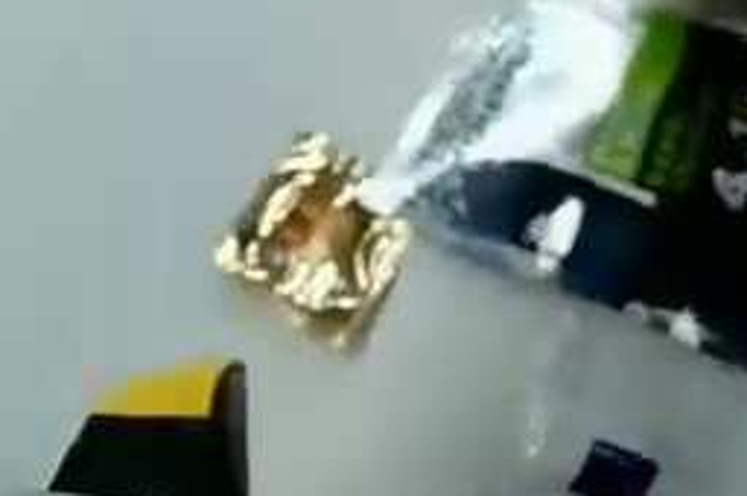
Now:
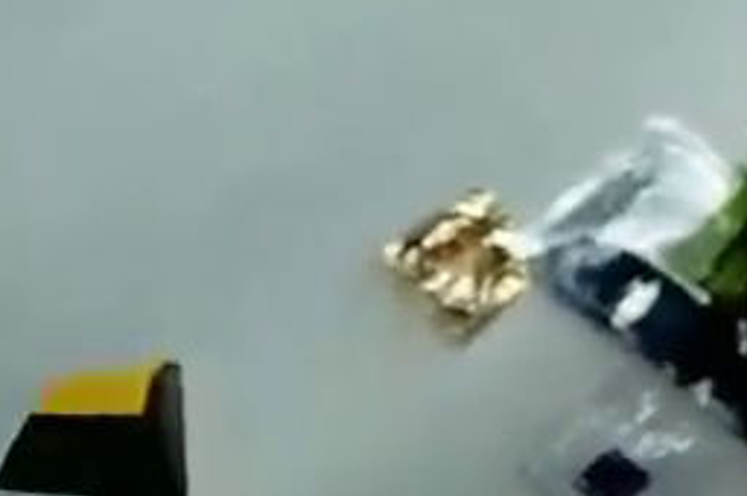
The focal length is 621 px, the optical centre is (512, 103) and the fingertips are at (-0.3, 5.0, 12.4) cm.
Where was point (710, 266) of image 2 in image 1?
[641, 152]
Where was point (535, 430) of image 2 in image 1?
[486, 442]
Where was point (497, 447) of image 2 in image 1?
[446, 479]
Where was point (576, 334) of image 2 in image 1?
[496, 296]
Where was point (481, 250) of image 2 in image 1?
[335, 217]
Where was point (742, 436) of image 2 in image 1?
out of view
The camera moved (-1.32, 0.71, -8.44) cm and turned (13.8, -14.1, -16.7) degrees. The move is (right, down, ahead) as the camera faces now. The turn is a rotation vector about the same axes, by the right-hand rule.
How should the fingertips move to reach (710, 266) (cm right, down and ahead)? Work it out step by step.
Match in image 1: (641, 152)
Lens distortion: too large to triangulate
Depth ≈ 26.3 cm
Right of the camera ≈ 8.9 cm
Down from the camera ≈ 7.4 cm
Offset = (right, down, depth) − fingertips = (8.9, 7.4, 26.3) − (-0.3, 5.0, 12.4) = (9.2, 2.4, 13.9) cm
Between the fingers? no
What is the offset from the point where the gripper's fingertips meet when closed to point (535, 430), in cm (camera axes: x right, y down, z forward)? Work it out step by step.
Match in image 1: (486, 442)
Lens distortion: large, but it mostly cancels out here
Without the rotation = (486, 442) rotated by (-13.8, 14.1, 16.7) degrees = (508, 665)
Shift in y = 665 − 430 = 235 px
Pixels from centre = 665 − 103 = 562 px
Depth = (focal length × move down − pixels from centre × move ahead) / shift = (621 × 0.71 − 562 × (-8.44)) / 235 = (440.91 − (-4743.28)) / 235 = 5184.19 / 235 = 22.1 cm
Right of the camera ≈ 0.9 cm
Down from the camera ≈ 13.0 cm
Offset = (right, down, depth) − fingertips = (0.9, 13.0, 22.1) − (-0.3, 5.0, 12.4) = (1.2, 8.0, 9.7) cm
Between the fingers? no
